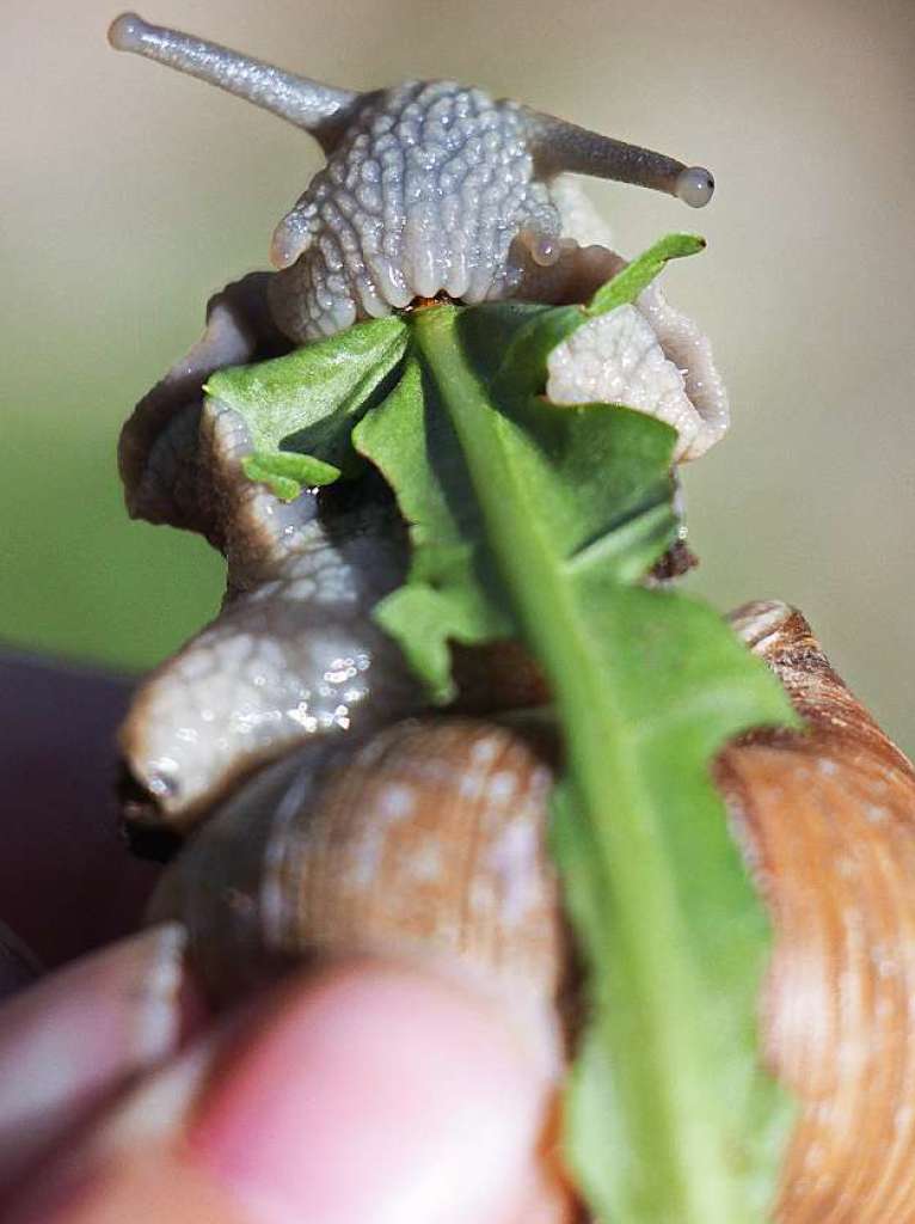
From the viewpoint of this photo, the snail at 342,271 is one hundred eleven millimetres away.
